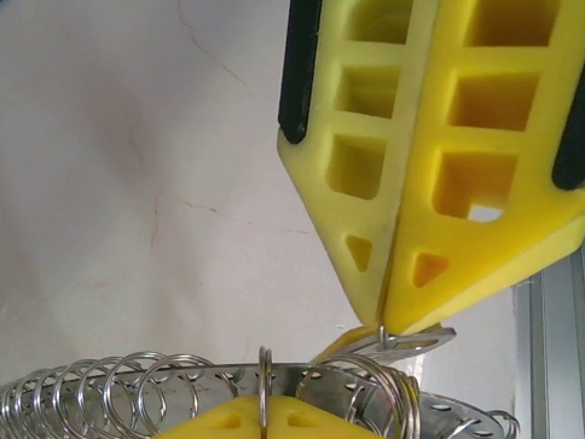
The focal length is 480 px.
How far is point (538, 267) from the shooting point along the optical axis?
0.075m

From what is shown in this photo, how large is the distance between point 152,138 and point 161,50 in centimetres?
9.5

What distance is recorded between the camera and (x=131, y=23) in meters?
0.380

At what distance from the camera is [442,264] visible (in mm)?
75

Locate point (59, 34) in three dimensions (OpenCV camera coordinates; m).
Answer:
(-0.177, -0.141, 0.355)

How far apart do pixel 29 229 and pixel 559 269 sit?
33.1 centimetres

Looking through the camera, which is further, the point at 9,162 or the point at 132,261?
the point at 9,162

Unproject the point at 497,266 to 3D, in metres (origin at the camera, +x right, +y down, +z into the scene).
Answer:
(0.029, 0.007, 0.070)

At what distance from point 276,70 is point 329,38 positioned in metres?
0.316

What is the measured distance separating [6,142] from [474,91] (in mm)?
298

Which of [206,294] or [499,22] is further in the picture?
[206,294]

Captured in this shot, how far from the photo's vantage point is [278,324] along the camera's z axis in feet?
0.836

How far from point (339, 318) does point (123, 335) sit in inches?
4.57

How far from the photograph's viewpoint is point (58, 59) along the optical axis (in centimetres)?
33.9

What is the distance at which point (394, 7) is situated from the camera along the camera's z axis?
0.080 metres

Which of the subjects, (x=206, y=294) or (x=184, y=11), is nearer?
(x=206, y=294)

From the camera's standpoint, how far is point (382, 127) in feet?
0.251

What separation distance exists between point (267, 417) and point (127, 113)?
0.944ft

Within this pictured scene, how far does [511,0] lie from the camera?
0.226ft

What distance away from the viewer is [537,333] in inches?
11.40

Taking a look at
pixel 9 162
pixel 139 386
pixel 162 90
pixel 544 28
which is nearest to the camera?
pixel 544 28

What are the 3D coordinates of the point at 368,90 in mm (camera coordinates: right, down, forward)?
(13, -22, 83)

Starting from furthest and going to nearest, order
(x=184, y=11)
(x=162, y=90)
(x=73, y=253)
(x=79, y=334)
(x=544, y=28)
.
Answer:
1. (x=184, y=11)
2. (x=162, y=90)
3. (x=73, y=253)
4. (x=79, y=334)
5. (x=544, y=28)
